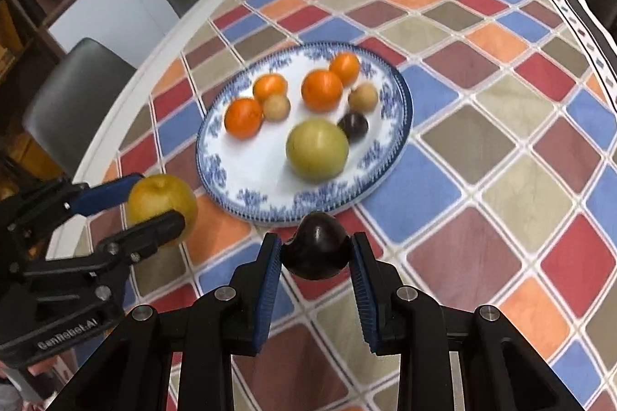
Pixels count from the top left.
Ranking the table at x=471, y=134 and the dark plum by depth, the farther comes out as the table.
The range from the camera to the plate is 21 centimeters.
